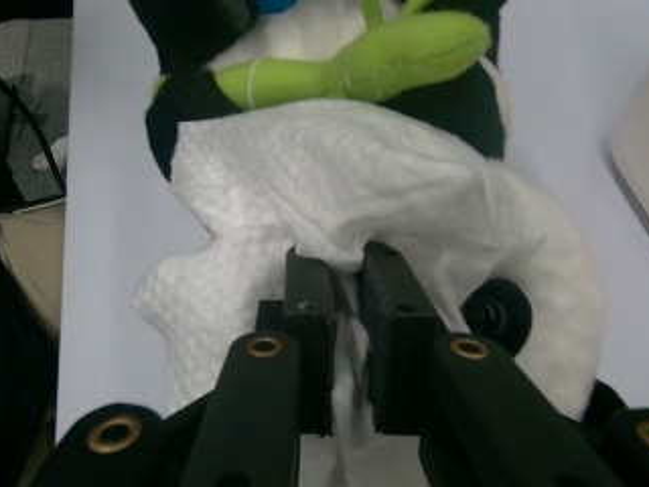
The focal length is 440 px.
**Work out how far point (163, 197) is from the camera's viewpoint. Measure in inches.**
10.0 in.

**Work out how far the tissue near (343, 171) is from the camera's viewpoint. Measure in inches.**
3.8 in.

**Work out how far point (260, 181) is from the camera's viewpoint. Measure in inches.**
4.2 in.

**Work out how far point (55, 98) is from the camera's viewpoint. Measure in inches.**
49.0 in.

